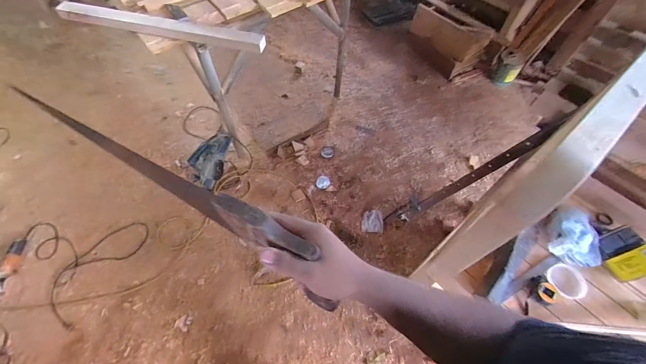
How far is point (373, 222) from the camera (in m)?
1.557
